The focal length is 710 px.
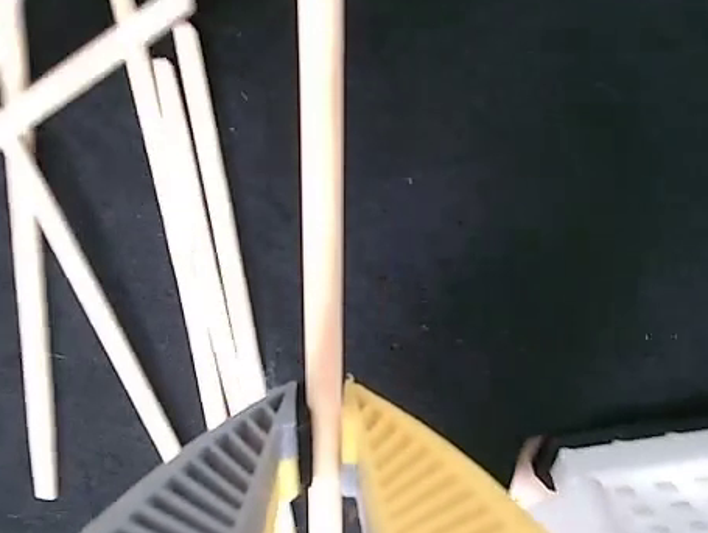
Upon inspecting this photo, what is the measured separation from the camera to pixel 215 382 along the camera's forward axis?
0.749 feet

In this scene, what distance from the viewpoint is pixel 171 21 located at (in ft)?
0.643

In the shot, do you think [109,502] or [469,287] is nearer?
[469,287]

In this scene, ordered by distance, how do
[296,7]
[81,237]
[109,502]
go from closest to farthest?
1. [296,7]
2. [81,237]
3. [109,502]

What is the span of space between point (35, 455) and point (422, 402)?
137 millimetres

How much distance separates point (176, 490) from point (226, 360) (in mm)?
126

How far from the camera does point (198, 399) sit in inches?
9.13

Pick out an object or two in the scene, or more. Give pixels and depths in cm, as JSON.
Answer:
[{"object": "single chopstick", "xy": [321, 209], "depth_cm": 12.7}, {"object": "loose chopsticks", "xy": [203, 240], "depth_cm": 21.4}]

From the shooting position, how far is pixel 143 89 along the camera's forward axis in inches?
7.97

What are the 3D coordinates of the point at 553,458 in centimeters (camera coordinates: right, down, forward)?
(6.2, 6.0, 22.1)

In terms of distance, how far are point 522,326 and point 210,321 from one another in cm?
9.6

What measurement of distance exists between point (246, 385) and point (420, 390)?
0.056m

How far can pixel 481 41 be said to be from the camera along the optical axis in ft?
0.623

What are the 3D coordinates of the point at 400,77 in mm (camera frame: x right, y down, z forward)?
(13, -51, 195)

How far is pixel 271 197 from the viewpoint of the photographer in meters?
0.209

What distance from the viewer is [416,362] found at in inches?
8.65

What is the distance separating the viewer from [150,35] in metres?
0.198
